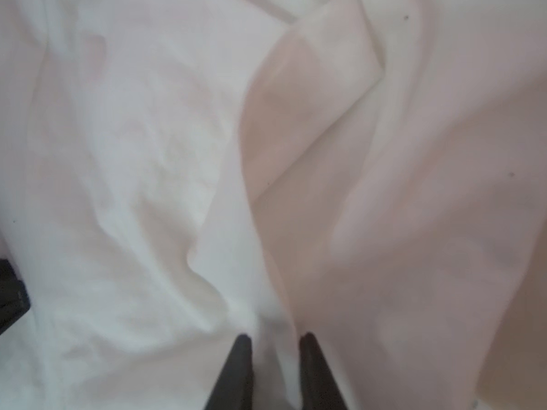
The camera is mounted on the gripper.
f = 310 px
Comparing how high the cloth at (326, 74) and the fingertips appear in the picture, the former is higher.
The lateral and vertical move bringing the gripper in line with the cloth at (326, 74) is 2cm right and 7cm up.
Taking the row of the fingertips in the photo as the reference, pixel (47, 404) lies below it.
